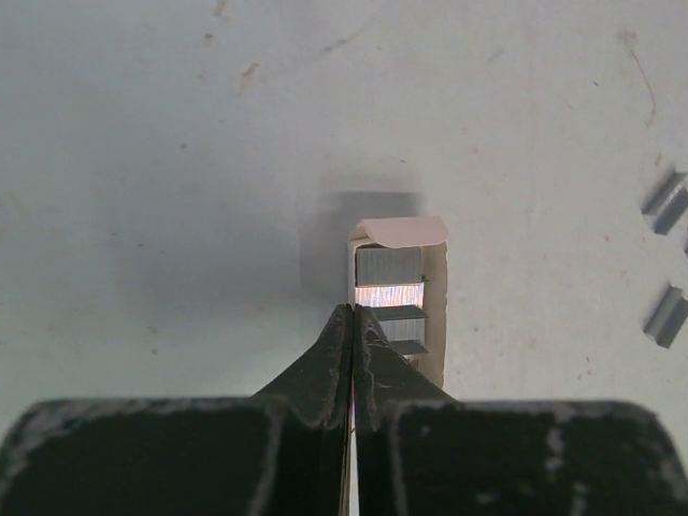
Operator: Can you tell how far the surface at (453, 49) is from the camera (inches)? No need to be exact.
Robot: 6 inches.
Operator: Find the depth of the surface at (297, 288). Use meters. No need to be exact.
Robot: 0.15 meters.
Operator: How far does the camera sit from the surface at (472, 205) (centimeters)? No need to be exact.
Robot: 17 centimeters.
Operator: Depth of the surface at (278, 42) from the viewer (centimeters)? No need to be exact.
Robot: 14 centimeters.
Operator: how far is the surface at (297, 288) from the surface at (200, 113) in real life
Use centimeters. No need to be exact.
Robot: 6 centimeters.
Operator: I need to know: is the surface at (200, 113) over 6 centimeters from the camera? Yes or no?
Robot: Yes.
